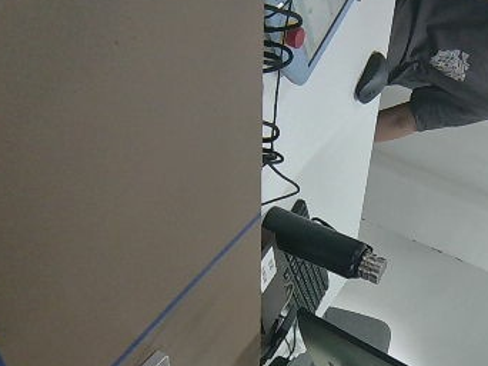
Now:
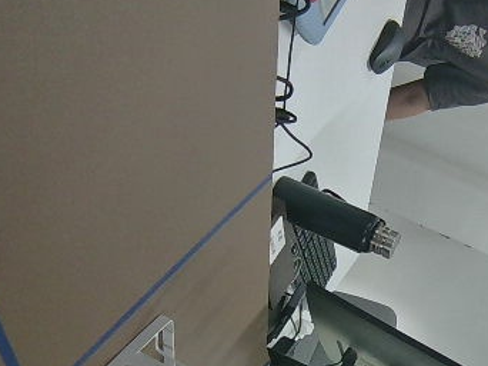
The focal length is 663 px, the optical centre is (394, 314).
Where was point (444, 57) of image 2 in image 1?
[430, 80]
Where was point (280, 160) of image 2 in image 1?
[269, 195]
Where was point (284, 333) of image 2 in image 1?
[279, 353]
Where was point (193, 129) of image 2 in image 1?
[183, 182]
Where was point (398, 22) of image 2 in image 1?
[383, 53]
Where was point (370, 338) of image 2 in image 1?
[360, 361]
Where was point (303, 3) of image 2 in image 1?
[287, 55]
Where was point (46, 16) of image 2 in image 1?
[47, 103]
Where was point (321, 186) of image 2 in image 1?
[311, 214]
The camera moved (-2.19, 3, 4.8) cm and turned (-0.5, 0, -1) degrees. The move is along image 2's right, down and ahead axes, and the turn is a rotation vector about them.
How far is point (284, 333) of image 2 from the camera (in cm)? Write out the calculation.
In image 1: (279, 353)
Lens distortion: small
With the camera's turn undone = (279, 353) rotated by (0.5, 0, 1) degrees = (278, 345)
Disparity in y = 345 − 333 = 12 px
Pixels from centre = 345 − 314 = 31 px
Depth = (focal length × move down − pixels from centre × move ahead) / disparity = (663 × 3 − 31 × 4.8) / 12 = (1989 − 148.8) / 12 = 1840.2 / 12 = 153.3 cm
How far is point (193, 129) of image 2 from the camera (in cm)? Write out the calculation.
In image 1: (183, 182)
Lens distortion: small
With the camera's turn undone = (183, 182) rotated by (0.5, 0, 1) degrees = (185, 172)
Disparity in y = 172 − 129 = 43 px
Pixels from centre = 172 − 314 = -142 px
Depth = (focal length × move down − pixels from centre × move ahead) / disparity = (663 × 3 − (-142) × 4.8) / 43 = (1989 − (-681.6)) / 43 = 2670.6 / 43 = 62.1 cm
